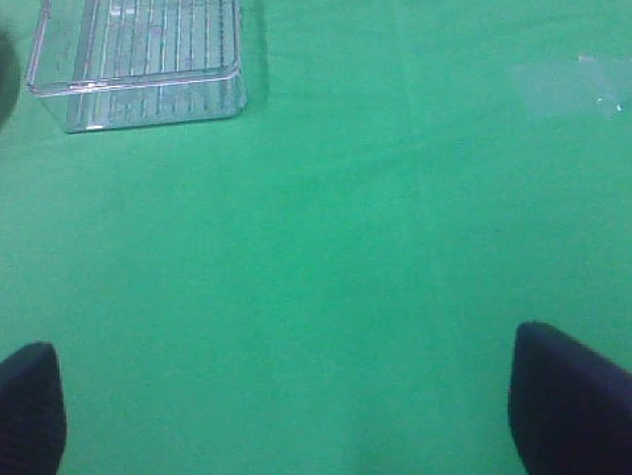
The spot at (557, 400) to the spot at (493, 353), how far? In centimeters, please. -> 24.7
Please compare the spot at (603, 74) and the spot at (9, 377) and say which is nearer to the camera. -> spot at (9, 377)
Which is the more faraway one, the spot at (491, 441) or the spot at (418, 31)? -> spot at (418, 31)
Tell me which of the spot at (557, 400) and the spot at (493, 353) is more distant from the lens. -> spot at (493, 353)
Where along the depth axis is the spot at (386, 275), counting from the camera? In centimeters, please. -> 37.0
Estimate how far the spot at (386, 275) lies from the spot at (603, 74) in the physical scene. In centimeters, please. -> 20.8
